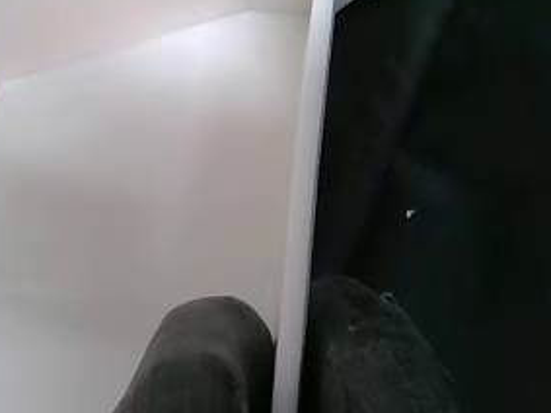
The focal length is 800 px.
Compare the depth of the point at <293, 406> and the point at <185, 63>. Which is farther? The point at <185, 63>
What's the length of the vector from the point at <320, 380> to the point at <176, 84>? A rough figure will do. 10 centimetres
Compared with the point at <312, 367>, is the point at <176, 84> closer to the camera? No
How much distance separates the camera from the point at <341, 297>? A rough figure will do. 8 centimetres
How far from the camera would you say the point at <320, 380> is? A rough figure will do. 7 centimetres
